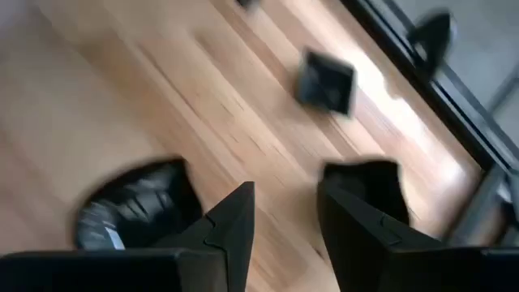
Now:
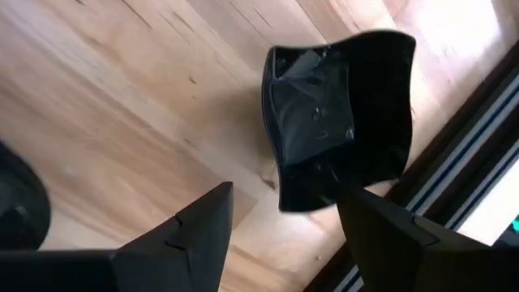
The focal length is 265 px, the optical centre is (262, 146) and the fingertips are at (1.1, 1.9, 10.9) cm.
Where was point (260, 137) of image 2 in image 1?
[313, 217]
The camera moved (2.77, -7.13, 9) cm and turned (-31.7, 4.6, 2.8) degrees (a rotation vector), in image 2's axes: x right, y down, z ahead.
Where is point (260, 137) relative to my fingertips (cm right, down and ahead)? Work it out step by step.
Same point in image 1: (313, 217)
Lens distortion: small
With the camera's turn undone = (313, 217) rotated by (31.7, -4.6, -2.8) degrees = (291, 64)
Parallax in y = 64 - 137 = -73 px
Pixels from centre = 64 - 146 = -82 px
Depth = (focal length * move down - pixels from centre * move ahead) / parallax = (265 * (-7.13) - (-82) * 9) / (-73) = (-1889.45 - (-738)) / (-73) = -1151.45 / (-73) = 15.8 cm
Right of the camera = (x - centre x) * depth / focal length = (260 - 262) * 15.8 / 265 = -0.1 cm
Down from the camera = (y - centre y) * depth / focal length = (137 - 146) * 15.8 / 265 = -0.5 cm
Offset = (right, down, depth) - fingertips = (-0.1, -0.5, 15.8) - (1.1, 1.9, 10.9) = (-1.2, -2.4, 4.9) cm
Would the fingertips close on that exact spot? no
